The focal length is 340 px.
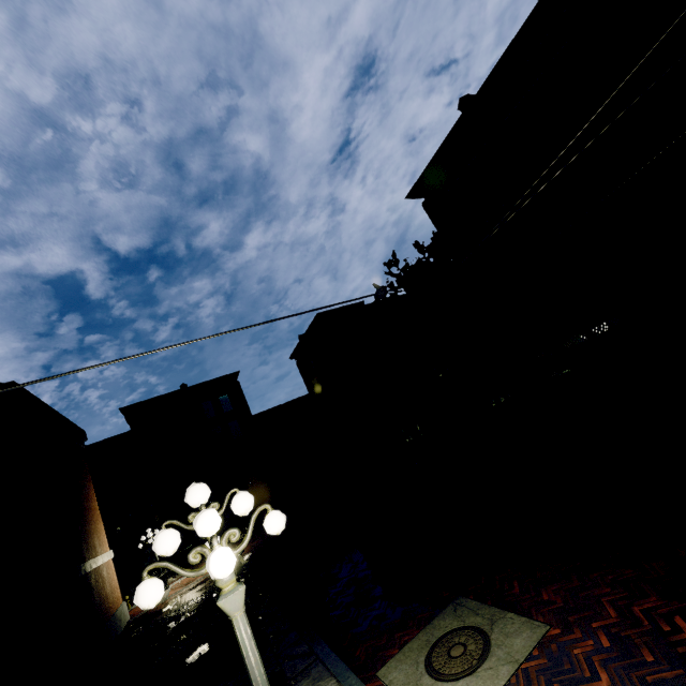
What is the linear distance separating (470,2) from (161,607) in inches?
4075

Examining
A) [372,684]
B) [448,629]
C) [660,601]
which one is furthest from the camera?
[448,629]

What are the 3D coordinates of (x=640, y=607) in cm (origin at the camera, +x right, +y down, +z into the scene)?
(391, 347, 451)

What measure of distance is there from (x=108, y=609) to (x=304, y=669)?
48.9ft

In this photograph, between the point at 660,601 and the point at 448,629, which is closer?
the point at 660,601

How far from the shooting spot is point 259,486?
115 feet

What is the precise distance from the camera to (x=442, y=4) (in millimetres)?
72000

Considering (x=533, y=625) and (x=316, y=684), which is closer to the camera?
(x=533, y=625)

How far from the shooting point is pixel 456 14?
71.9 m

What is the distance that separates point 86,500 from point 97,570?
3537 millimetres

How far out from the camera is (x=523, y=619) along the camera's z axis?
17.2 feet

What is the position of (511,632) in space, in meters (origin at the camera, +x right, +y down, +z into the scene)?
(2.50, 4.30, 5.08)

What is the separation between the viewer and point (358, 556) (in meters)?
11.2

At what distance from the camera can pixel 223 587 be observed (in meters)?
3.35

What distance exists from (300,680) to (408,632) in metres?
2.10

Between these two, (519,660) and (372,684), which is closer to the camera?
(519,660)

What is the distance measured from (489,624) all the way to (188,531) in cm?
3315

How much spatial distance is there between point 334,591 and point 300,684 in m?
3.62

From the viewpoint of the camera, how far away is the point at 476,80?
76500 mm

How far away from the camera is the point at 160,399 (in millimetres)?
34500

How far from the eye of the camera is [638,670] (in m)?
3.77

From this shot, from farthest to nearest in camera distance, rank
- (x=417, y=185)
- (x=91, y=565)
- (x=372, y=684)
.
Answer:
(x=417, y=185)
(x=91, y=565)
(x=372, y=684)

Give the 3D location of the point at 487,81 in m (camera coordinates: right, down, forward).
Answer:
(6.63, -12.01, 15.78)
